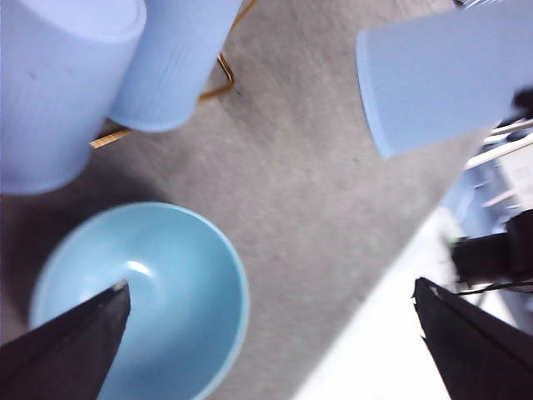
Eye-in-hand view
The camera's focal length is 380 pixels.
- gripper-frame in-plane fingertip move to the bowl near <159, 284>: left: 3.2 inches; down: 3.1 inches
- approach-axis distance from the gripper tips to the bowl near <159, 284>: 4.9 inches
